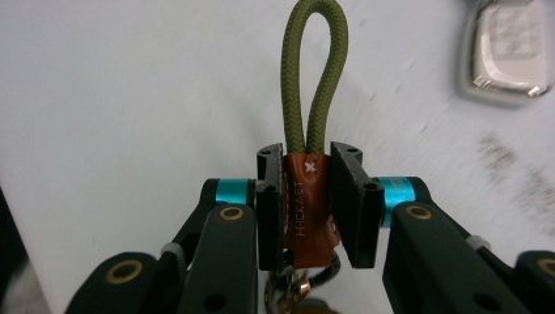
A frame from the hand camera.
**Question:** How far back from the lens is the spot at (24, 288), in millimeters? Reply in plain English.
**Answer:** The distance from the camera to the spot at (24, 288) comes out to 134 millimeters.

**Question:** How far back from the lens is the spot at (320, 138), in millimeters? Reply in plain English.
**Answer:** The distance from the camera to the spot at (320, 138) comes out to 108 millimeters.

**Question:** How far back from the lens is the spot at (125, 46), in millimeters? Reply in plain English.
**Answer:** The distance from the camera to the spot at (125, 46) comes out to 193 millimeters.

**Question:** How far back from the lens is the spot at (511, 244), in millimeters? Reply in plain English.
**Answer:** The distance from the camera to the spot at (511, 244) comes out to 131 millimeters.

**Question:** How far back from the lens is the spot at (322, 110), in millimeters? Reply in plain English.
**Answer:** The distance from the camera to the spot at (322, 110) comes out to 106 millimeters.

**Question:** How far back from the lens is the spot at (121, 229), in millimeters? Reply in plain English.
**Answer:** The distance from the camera to the spot at (121, 229) comes out to 143 millimeters.

